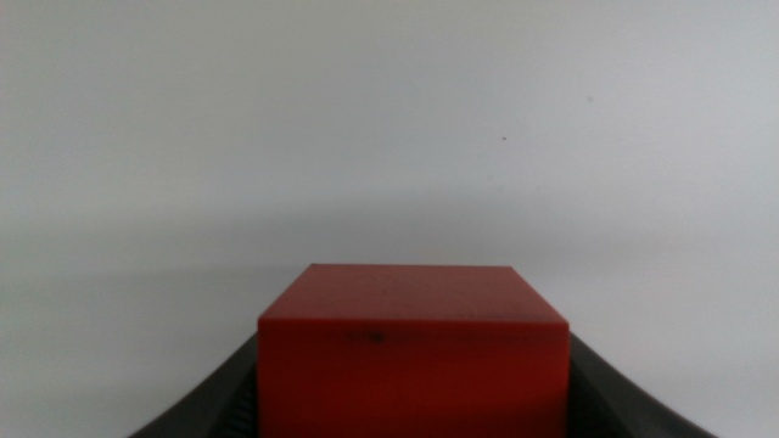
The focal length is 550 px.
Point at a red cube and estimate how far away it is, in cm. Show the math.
Location: (412, 351)
Edge pixels: (258, 351), (569, 351)
Span in pixels = 569 - 258 = 311 px
Real span ≈ 5.7 cm
Depth = focal length · real span / span in pixels = 550 · 5.7 / 311 = 10.1 cm
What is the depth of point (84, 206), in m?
0.211
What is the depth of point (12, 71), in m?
0.208
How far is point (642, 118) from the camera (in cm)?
19.7
